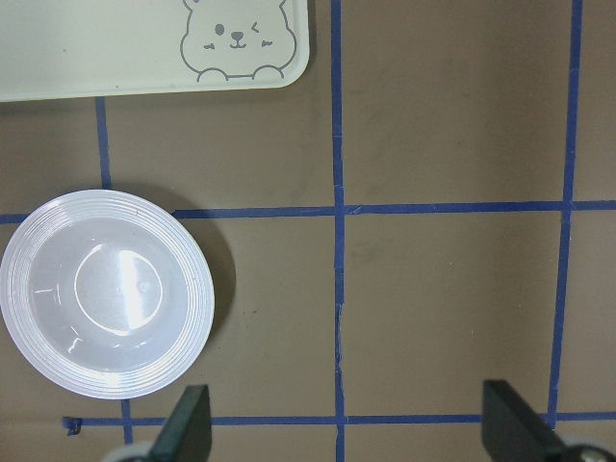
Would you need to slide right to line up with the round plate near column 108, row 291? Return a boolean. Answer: False
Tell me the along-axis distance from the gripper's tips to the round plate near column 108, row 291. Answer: 12.7 inches
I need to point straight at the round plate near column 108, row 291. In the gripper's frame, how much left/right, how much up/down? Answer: 9.2 inches left, then 1.7 inches down
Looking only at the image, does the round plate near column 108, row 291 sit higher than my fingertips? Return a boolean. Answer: True
